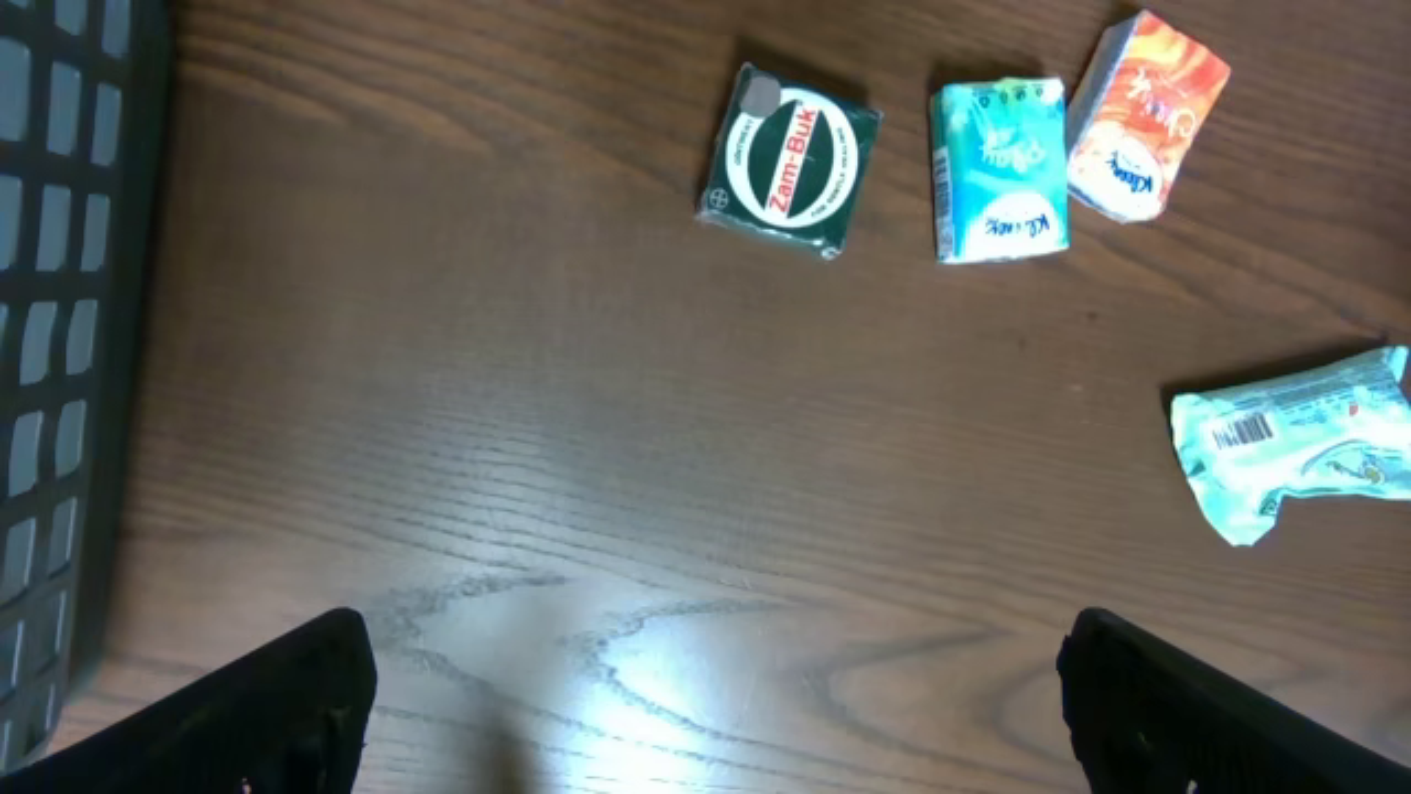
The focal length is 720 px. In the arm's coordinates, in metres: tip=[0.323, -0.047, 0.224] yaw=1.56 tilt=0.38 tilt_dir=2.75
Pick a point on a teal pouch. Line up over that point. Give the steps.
Teal pouch: at (1301, 437)
Where the gripper would land: (632, 418)
Gap right in the picture ≈ 0.319 m
Gap up in the picture ≈ -0.009 m
Picture right, in the arm's axes = (cos(yaw), sin(yaw)) = (cos(1.56), sin(1.56)) = (0.011, 1.000)
Picture up, in the arm's axes = (-sin(yaw), cos(yaw)) = (-1.000, 0.011)
Move = gap right · picture right + gap up · picture up = 0.319 · (0.011, 1.000) + (-0.009) · (-1.000, 0.011) = (0.013, 0.319) m
Target = tip + move = (0.323, -0.047) + (0.013, 0.319) = (0.336, 0.272) m
Distance to move = √(0.013² + 0.319²) = 0.319 m
Already lined up (within 0.02 m)? 0.319 ≥ 0.02, so no
